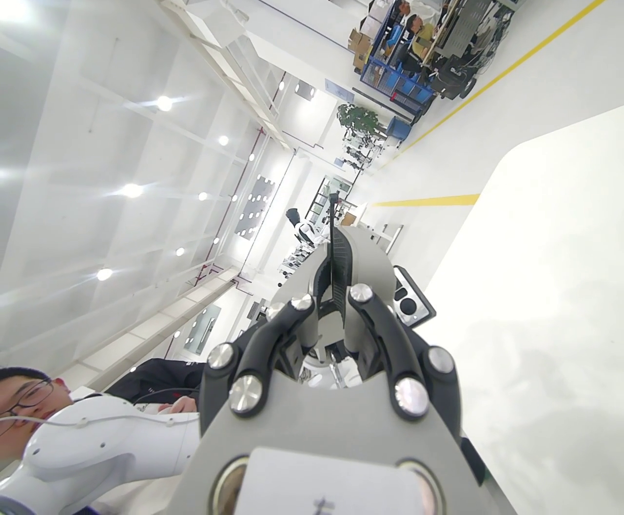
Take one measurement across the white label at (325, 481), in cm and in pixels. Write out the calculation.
Real size ≈ 3.6 cm
Edges: (243, 481), (418, 481)
Apparent size = 418 - 243 = 175 px
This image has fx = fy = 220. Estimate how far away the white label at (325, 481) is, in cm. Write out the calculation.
Distance = focal length * real size / apparent size = 220 * 3.6 / 175 = 4.5 cm
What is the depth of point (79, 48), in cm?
264.0
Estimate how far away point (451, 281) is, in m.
0.541
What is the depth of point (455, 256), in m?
0.574
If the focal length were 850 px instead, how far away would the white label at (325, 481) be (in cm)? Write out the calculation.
Distance = focal length * real size / apparent size = 850 * 3.6 / 175 = 17.5 cm
